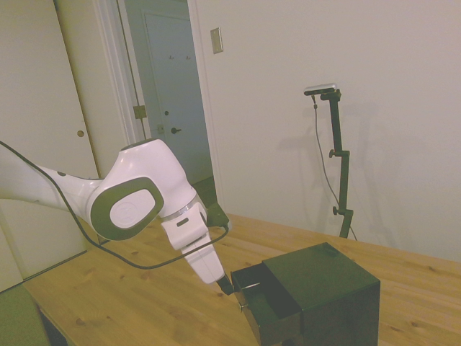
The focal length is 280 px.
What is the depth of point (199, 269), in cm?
45.3
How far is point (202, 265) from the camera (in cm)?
45.3
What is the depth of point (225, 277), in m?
0.547
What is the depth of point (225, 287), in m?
0.557
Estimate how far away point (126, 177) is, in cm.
43.8
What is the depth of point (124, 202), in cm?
41.8
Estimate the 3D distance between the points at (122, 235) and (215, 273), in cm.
15.7
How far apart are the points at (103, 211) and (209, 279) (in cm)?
19.7
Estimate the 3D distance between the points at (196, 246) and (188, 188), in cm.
10.4
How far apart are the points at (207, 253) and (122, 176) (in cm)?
18.0
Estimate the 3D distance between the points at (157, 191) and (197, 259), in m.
0.125
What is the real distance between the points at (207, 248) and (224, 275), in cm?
12.2
